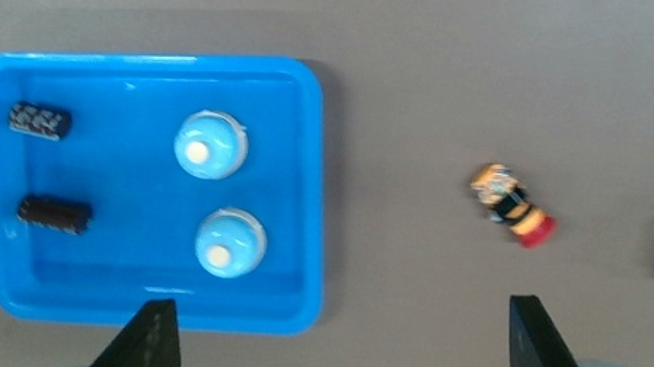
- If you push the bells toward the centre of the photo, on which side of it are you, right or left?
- left
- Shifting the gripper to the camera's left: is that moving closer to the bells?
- yes
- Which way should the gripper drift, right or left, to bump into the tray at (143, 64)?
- left
